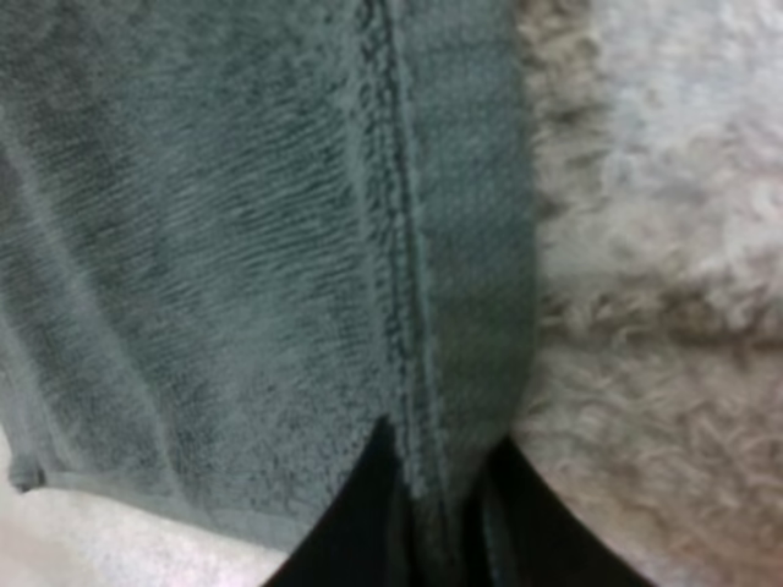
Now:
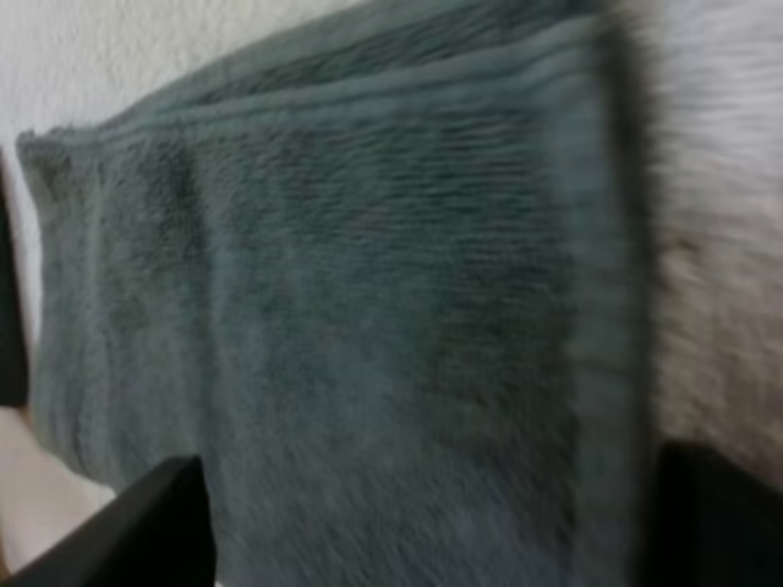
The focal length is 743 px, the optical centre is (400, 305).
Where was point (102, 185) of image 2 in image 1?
out of view
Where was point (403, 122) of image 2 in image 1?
out of view
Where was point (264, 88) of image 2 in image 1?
out of view
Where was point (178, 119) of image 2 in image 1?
out of view
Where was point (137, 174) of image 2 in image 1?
out of view
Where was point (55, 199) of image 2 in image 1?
out of view
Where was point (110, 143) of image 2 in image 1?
out of view
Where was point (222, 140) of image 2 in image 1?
out of view
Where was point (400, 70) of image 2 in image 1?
out of view
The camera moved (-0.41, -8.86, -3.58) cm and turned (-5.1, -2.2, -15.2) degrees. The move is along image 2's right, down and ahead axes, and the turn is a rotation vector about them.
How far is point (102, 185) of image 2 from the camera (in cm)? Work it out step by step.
In image 1: out of view, so can't triangulate
Depth ≈ 22.3 cm
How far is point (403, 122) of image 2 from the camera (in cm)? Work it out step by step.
In image 1: out of view, so can't triangulate
Depth ≈ 12.5 cm
